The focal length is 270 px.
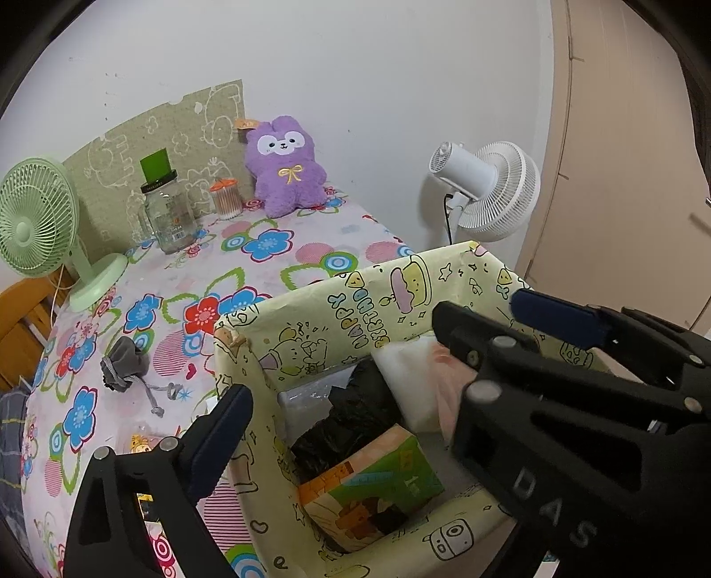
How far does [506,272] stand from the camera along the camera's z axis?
0.169 meters

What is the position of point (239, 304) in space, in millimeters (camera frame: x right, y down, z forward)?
(-139, -7, 300)

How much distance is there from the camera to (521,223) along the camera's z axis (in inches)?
20.83

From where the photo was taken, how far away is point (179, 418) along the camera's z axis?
198 millimetres

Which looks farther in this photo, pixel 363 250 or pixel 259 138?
pixel 259 138

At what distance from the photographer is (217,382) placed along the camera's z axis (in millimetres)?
116

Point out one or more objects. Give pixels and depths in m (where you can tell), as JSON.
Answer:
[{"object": "yellow cartoon-print box", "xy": [338, 307], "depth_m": 0.171}, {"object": "green lid", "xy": [155, 166], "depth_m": 0.309}, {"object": "white floor fan", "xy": [489, 191], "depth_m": 0.566}, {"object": "grey drawstring pouch", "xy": [124, 366]}, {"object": "green desk fan", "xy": [36, 227]}, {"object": "cotton-swab tub", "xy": [227, 201], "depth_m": 0.458}]

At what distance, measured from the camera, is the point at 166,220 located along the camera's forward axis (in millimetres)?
364

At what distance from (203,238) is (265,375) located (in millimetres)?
381

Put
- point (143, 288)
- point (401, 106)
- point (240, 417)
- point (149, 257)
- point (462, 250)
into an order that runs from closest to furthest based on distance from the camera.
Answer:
point (240, 417)
point (462, 250)
point (143, 288)
point (149, 257)
point (401, 106)

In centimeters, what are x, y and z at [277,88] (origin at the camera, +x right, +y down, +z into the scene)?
(-16.6, -45.9, 40.7)

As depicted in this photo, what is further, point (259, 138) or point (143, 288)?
point (259, 138)

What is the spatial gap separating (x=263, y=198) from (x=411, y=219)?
48.6cm

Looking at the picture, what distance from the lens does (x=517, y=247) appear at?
108.6 centimetres

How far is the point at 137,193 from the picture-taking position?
402 mm

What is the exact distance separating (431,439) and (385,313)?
9.6 centimetres

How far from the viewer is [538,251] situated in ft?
3.265

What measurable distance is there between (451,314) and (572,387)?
0.062 metres
